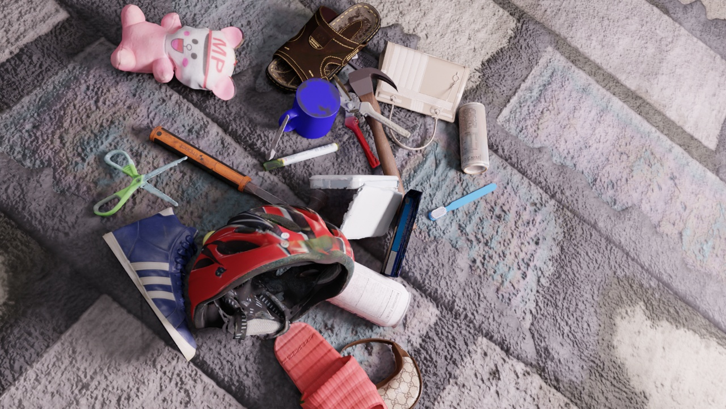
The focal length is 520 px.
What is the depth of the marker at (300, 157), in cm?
95.0
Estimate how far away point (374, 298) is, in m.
0.827
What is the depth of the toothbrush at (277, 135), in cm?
86.0
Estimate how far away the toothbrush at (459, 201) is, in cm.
100.6
